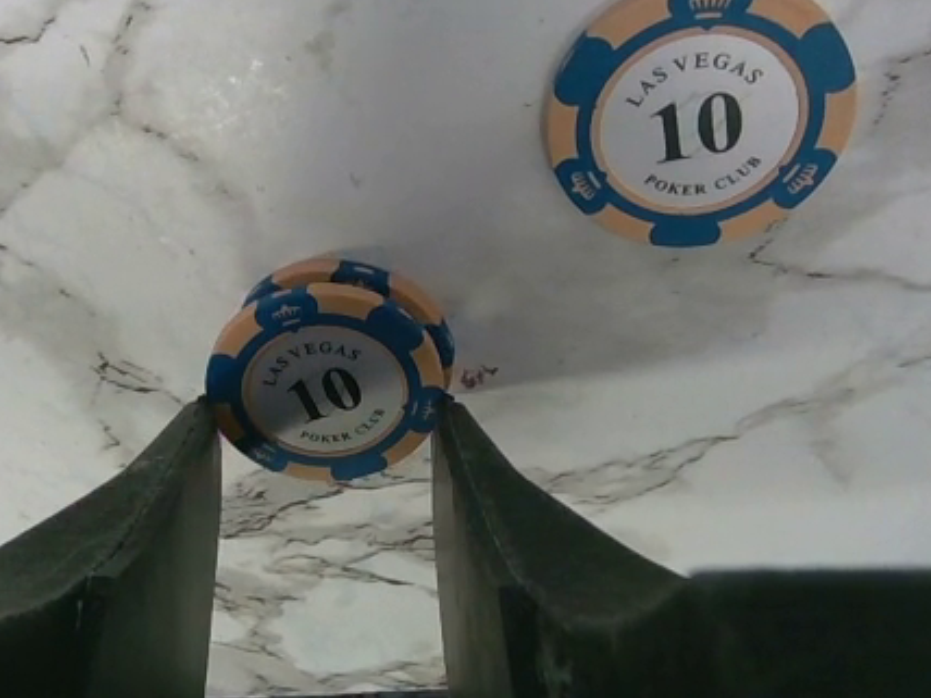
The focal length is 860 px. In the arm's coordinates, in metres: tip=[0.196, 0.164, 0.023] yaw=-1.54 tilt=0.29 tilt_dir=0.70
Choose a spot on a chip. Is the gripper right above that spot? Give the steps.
Chip: pixel (701, 105)
Where the gripper would land: (332, 424)
Gap right in the picture ≈ 0.052 m
Gap up in the picture ≈ 0.057 m
Picture right, in the arm's axes = (cos(yaw), sin(yaw)) = (cos(-1.54), sin(-1.54)) = (0.031, -1.000)
Picture up, in the arm's axes = (-sin(yaw), cos(yaw)) = (1.000, 0.031)
Move = gap right · picture right + gap up · picture up = 0.052 · (0.031, -1.000) + 0.057 · (1.000, 0.031) = (0.059, -0.050) m
New position = tip + move = (0.196, 0.164) + (0.059, -0.050) = (0.255, 0.114) m
Length of the move = √(0.059² + (-0.050)²) = 0.077 m
Lined up (within 0.02 m)? 0.077 ≥ 0.02, so no
